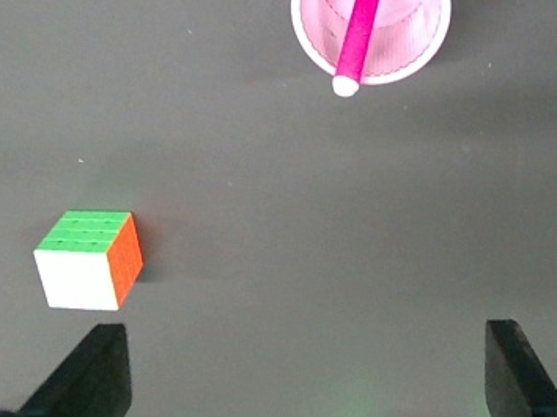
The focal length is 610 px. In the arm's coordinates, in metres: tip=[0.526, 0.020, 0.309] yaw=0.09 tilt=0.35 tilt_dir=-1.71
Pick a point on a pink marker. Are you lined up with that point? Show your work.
Pink marker: pixel (348, 76)
Going straight down, the gripper lands at: (361, 73)
Offset right in the picture ≈ -0.003 m
Offset up in the picture ≈ 0.018 m
Picture right, in the arm's axes = (cos(yaw), sin(yaw)) = (cos(0.09), sin(0.09)) = (0.996, 0.090)
Picture up, in the arm's axes = (-sin(yaw), cos(yaw)) = (-0.090, 0.996)
Move = offset right × picture right + offset up × picture up = -0.003 × (0.996, 0.090) + 0.018 × (-0.090, 0.996) = (-0.005, 0.018) m
Target = tip + move = (0.526, 0.020) + (-0.005, 0.018) = (0.521, 0.038) m
Distance to move = √((-0.005)² + 0.018²) = 0.019 m
Lined up (within 0.02 m)? 0.019 < 0.02, so yes
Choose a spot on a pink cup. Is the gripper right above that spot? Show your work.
Pink cup: pixel (408, 21)
Going straight down, the gripper lands at: (361, 73)
Offset right in the picture ≈ 0.030 m
Offset up in the picture ≈ 0.015 m
Picture right, in the arm's axes = (cos(yaw), sin(yaw)) = (cos(0.09), sin(0.09)) = (0.996, 0.090)
Picture up, in the arm's axes = (-sin(yaw), cos(yaw)) = (-0.090, 0.996)
Move = offset right × picture right + offset up × picture up = 0.030 × (0.996, 0.090) + 0.015 × (-0.090, 0.996) = (0.029, 0.018) m
Target = tip + move = (0.526, 0.020) + (0.029, 0.018) = (0.555, 0.038) m
Distance to move = √(0.029² + 0.018²) = 0.034 m
Lined up (within 0.02 m)? 0.034 ≥ 0.02, so no
